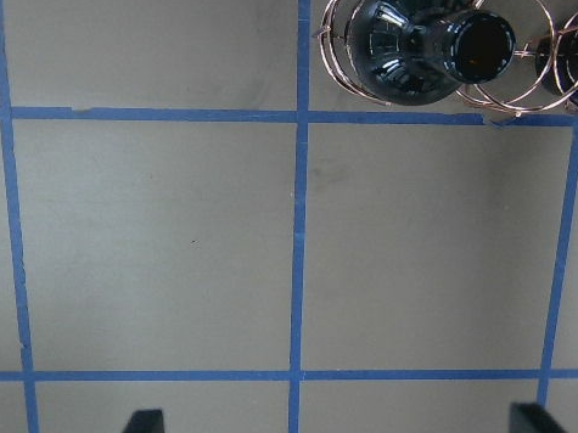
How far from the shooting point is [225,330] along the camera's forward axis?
1.689ft

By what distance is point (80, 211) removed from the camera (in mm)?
484

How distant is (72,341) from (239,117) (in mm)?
252

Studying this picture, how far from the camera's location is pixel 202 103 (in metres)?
0.465

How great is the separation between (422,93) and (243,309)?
27.7 centimetres

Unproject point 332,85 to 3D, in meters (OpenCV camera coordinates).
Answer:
(0.036, -0.108, 0.465)

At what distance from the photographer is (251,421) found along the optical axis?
538 millimetres

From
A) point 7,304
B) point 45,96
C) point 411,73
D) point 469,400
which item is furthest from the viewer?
point 469,400

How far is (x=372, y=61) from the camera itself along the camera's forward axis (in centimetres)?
29.8

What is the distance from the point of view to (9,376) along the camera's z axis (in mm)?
519

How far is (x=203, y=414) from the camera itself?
1.754ft

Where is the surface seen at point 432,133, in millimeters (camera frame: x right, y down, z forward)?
(121, -70, 477)

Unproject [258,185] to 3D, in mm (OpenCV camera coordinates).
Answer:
(-26, -27, 484)

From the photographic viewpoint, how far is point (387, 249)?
0.501 meters

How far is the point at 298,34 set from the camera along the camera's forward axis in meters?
0.454

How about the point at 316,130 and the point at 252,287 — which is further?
the point at 252,287

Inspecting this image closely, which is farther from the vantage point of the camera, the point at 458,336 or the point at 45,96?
the point at 458,336

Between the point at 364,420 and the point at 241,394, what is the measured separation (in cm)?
12.0

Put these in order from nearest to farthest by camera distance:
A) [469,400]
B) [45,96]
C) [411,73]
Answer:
1. [411,73]
2. [45,96]
3. [469,400]

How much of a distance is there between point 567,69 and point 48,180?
16.49 inches

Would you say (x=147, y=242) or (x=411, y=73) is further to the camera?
(x=147, y=242)

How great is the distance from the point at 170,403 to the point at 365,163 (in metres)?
0.285

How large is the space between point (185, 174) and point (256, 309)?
13.6cm
